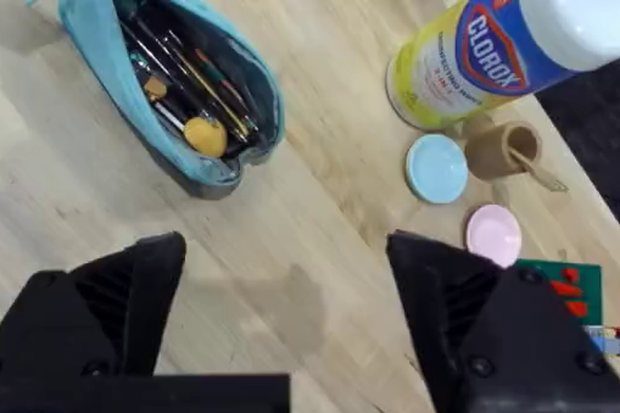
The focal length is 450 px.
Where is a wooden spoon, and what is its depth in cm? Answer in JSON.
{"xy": [543, 177], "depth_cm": 46.0}
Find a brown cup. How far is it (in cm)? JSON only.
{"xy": [492, 165], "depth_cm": 50.6}
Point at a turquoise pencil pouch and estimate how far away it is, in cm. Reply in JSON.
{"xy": [208, 176], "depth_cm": 36.1}
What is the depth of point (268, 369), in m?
0.436
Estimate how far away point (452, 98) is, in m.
0.431
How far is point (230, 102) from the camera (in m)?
0.412
